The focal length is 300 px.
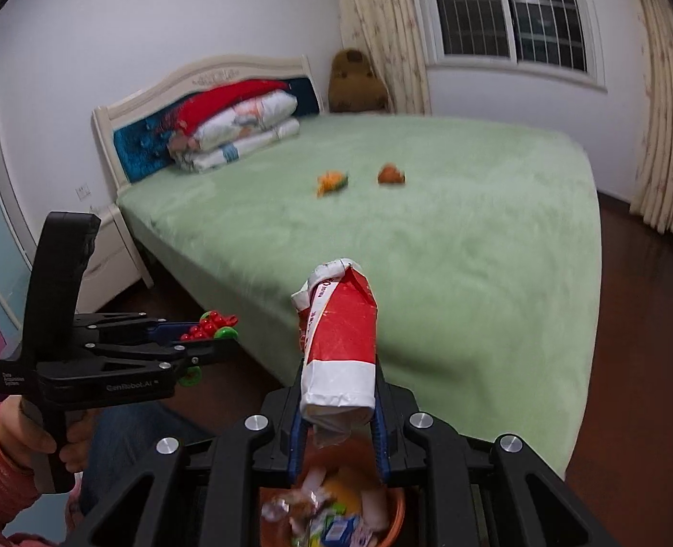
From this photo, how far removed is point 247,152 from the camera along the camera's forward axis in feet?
4.554

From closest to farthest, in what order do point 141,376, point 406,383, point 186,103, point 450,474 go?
point 450,474 < point 141,376 < point 406,383 < point 186,103

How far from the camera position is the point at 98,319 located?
0.556ft

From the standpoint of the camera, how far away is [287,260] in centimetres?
39.5

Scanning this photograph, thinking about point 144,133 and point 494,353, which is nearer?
point 494,353

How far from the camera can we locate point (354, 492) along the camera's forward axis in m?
0.437

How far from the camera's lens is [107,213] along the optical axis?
1.208m

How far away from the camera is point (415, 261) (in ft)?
1.113

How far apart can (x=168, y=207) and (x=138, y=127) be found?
106.6 centimetres

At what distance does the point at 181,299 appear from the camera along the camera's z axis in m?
1.344

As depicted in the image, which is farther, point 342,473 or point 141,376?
point 342,473

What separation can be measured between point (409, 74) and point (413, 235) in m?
2.396

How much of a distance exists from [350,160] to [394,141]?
285 millimetres

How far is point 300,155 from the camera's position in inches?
41.51

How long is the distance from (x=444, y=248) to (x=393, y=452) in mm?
320

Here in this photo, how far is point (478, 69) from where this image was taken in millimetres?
1757

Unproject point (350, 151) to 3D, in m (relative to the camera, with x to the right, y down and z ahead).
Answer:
(0.046, -0.418, 0.953)

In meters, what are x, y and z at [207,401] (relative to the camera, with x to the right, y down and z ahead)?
(-0.438, 0.422, 0.854)

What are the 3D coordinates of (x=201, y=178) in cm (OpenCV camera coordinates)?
(-57.3, -41.1, 112.0)

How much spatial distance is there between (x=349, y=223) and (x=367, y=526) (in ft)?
1.694

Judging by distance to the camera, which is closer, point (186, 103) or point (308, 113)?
point (186, 103)

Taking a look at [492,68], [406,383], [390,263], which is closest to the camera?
[406,383]

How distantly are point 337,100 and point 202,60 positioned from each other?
121.7cm
